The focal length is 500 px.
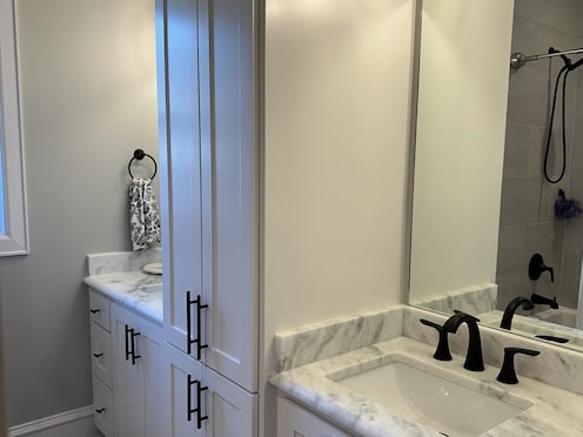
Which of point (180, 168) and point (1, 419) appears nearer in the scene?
point (1, 419)

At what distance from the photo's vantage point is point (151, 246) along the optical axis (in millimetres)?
2956

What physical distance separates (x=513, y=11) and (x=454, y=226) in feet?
2.36

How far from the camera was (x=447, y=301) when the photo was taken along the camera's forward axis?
1757 millimetres

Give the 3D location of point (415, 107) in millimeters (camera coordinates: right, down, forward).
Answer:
(432, -387, 1748)

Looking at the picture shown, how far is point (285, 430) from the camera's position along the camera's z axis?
1457mm

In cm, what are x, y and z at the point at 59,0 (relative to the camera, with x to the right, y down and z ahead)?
(-117, -110, 255)

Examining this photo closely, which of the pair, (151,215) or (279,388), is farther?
(151,215)

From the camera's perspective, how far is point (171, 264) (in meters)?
1.83

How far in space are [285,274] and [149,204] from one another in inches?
63.1

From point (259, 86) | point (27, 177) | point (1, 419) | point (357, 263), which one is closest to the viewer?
point (1, 419)

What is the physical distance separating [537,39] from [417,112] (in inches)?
16.4

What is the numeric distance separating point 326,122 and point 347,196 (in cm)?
25

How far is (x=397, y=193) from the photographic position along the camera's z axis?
1.76 metres

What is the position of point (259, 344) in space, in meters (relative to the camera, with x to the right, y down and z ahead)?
(-0.09, 0.37, 1.45)

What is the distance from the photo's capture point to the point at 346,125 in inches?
61.3

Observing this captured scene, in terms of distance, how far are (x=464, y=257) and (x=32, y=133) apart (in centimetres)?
214

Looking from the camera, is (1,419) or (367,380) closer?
(1,419)

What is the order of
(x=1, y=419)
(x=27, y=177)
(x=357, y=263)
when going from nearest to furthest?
(x=1, y=419)
(x=357, y=263)
(x=27, y=177)

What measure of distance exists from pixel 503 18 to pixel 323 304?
1.09m

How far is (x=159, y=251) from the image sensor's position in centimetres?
300

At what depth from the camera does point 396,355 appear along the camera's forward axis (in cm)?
163

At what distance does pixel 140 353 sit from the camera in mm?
2212
